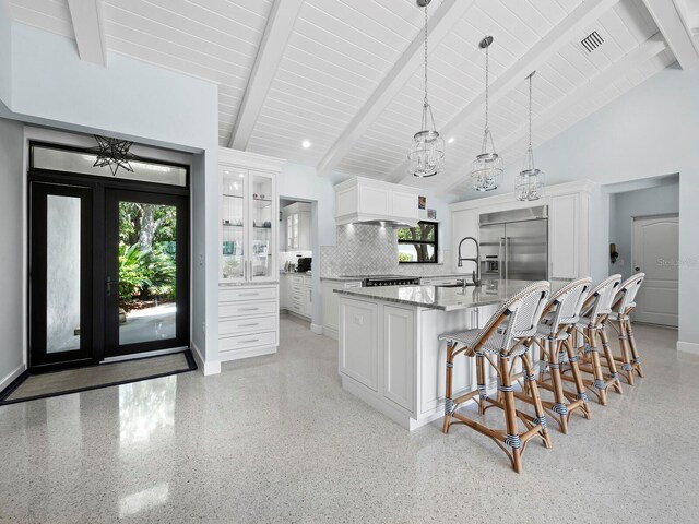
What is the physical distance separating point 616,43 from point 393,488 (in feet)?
18.2

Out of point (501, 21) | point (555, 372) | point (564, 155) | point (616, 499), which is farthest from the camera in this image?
point (564, 155)

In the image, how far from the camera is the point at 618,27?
3805 mm

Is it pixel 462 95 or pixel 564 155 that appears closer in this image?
pixel 462 95

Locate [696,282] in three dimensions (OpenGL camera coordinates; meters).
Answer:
(4.51, -0.26, -4.14)

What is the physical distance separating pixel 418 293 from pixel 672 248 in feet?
19.1

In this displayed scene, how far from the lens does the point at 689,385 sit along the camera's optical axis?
9.77ft

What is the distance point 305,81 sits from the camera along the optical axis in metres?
3.52

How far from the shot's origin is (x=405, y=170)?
216 inches

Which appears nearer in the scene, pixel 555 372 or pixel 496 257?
pixel 555 372

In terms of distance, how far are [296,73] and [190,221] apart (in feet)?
7.23

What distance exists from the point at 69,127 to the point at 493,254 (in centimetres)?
618

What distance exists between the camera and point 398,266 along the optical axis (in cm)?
613

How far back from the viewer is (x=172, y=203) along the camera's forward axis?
13.2 feet

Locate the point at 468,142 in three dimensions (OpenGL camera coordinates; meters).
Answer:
(1.97, 1.99, -5.29)

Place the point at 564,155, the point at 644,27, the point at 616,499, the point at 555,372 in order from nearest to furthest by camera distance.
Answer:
the point at 616,499, the point at 555,372, the point at 644,27, the point at 564,155

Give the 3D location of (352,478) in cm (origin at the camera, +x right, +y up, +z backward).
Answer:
(1, -117, -172)

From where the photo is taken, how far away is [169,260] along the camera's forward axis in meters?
4.03

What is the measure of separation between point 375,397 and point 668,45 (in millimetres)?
5508

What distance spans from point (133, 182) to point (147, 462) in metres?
3.12

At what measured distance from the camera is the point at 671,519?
4.78ft

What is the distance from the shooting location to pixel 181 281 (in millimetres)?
4074

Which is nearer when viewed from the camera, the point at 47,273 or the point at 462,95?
the point at 47,273
